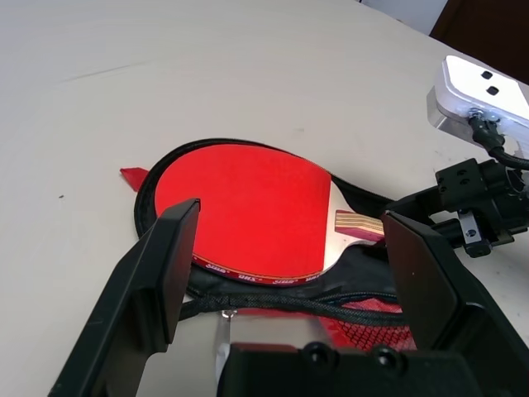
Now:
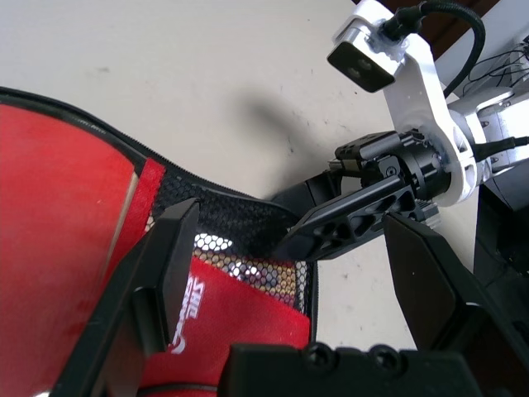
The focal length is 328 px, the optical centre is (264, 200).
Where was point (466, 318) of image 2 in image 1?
on the gripper
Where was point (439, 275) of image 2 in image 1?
on the gripper
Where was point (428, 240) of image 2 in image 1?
on the gripper
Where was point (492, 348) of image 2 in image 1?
on the gripper
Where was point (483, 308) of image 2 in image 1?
on the gripper
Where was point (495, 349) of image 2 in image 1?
on the gripper
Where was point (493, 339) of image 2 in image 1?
on the gripper
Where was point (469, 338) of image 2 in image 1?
on the gripper
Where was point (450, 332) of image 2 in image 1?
on the gripper
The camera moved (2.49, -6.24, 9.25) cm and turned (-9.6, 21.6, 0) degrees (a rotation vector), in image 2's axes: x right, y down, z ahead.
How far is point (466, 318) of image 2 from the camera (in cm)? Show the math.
In image 1: it moves with the camera, so can't triangulate
Depth ≈ 7.8 cm
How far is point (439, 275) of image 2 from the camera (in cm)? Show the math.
In image 1: it moves with the camera, so can't triangulate
Depth ≈ 8.7 cm
